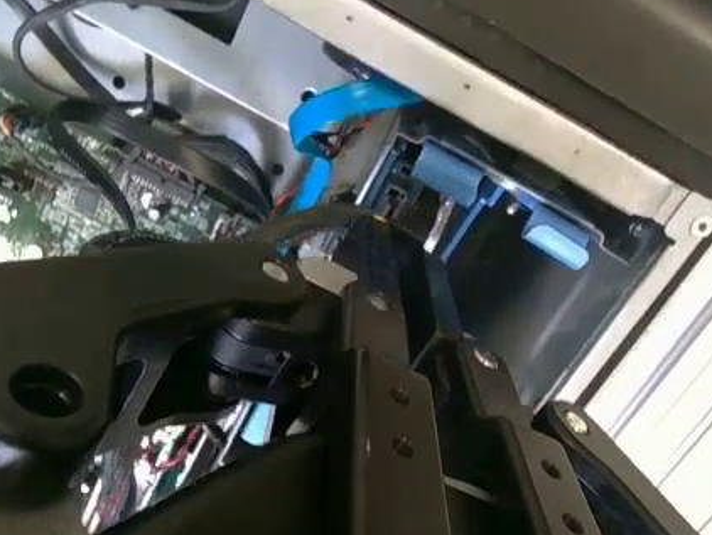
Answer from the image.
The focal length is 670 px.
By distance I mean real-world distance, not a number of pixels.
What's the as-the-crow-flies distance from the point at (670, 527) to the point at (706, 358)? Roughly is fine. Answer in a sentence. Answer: The point at (670, 527) and the point at (706, 358) are 265 mm apart.
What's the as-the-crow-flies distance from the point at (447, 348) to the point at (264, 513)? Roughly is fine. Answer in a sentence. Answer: The point at (447, 348) and the point at (264, 513) are 66 mm apart.
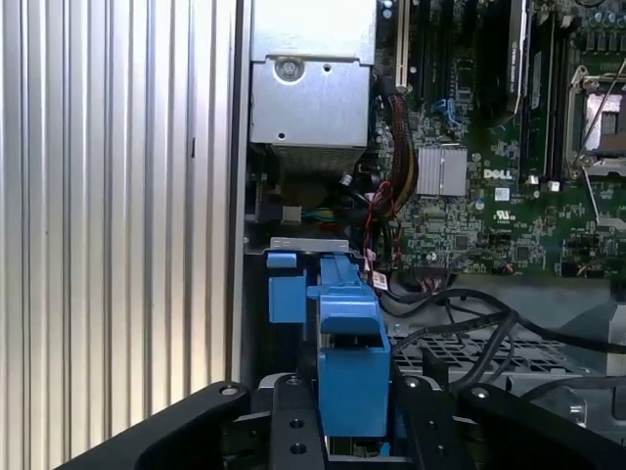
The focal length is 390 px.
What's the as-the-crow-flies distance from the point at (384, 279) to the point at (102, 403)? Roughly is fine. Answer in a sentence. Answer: The point at (384, 279) and the point at (102, 403) are 293 mm apart.
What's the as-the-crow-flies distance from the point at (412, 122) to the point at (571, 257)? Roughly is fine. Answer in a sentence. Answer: The point at (412, 122) and the point at (571, 257) are 196 mm apart.
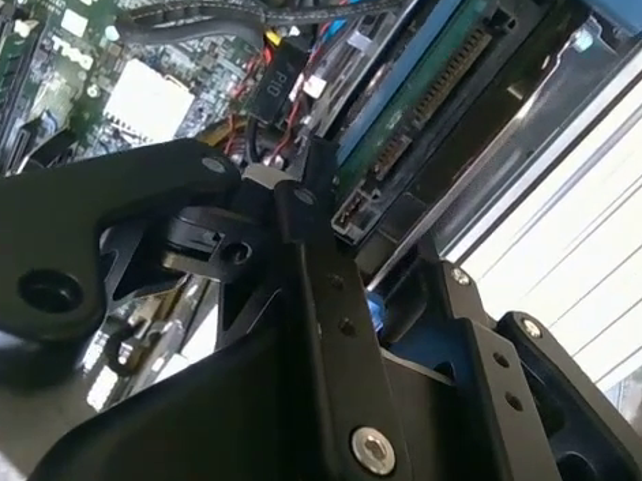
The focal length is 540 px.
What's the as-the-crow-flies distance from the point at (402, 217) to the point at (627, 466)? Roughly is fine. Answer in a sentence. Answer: The point at (402, 217) and the point at (627, 466) are 78 mm apart.
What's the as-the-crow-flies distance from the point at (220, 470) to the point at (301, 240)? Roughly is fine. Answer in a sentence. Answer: The point at (220, 470) and the point at (301, 240) are 48 mm apart.
